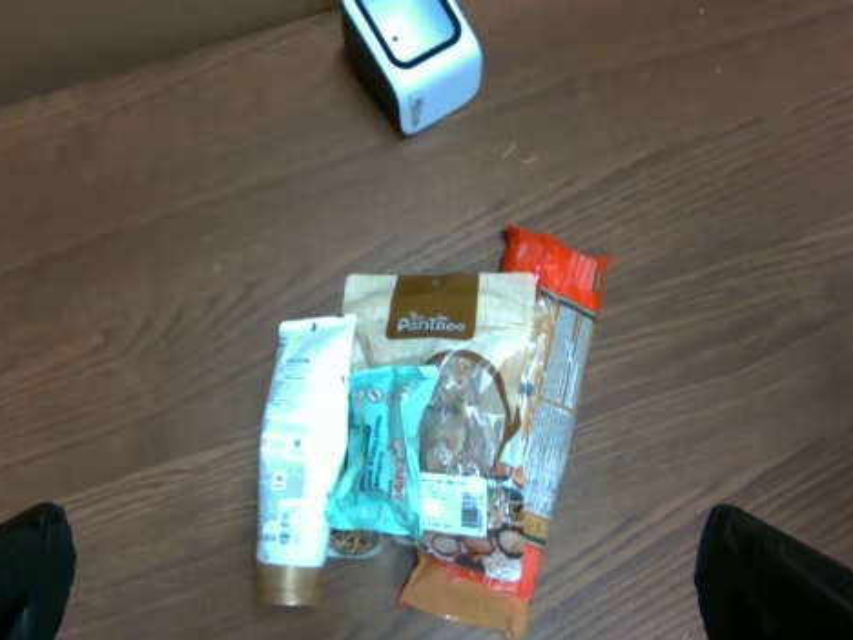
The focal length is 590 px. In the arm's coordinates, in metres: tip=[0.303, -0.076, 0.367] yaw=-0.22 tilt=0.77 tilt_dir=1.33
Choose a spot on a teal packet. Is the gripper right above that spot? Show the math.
Teal packet: pixel (376, 498)
Spot straight below the gripper: (363, 523)
Offset right in the image ≈ 0.008 m
Offset up in the image ≈ 0.017 m
Image right, in the arm's axes = (cos(yaw), sin(yaw)) = (cos(-0.22), sin(-0.22)) = (0.976, -0.218)
Image up, in the arm's axes = (-sin(yaw), cos(yaw)) = (0.218, 0.976)
Move = offset right × image right + offset up × image up = 0.008 × (0.976, -0.218) + 0.017 × (0.218, 0.976) = (0.012, 0.015) m
Target = tip + move = (0.303, -0.076) + (0.012, 0.015) = (0.315, -0.061) m
Length of the move = √(0.012² + 0.015²) = 0.019 m
Lined up (within 0.02 m)? 0.019 < 0.02, so yes
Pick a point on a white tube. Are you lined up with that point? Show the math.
White tube: pixel (307, 411)
Spot straight below the gripper: (363, 523)
Offset right in the image ≈ -0.045 m
Offset up in the image ≈ 0.081 m
Image right, in the arm's axes = (cos(yaw), sin(yaw)) = (cos(-0.22), sin(-0.22)) = (0.976, -0.218)
Image up, in the arm's axes = (-sin(yaw), cos(yaw)) = (0.218, 0.976)
Move = offset right × image right + offset up × image up = -0.045 × (0.976, -0.218) + 0.081 × (0.218, 0.976) = (-0.026, 0.089) m
Target = tip + move = (0.303, -0.076) + (-0.026, 0.089) = (0.277, 0.013) m
Length of the move = √((-0.026)² + 0.089²) = 0.093 m
Lined up (within 0.02 m)? 0.093 ≥ 0.02, so no
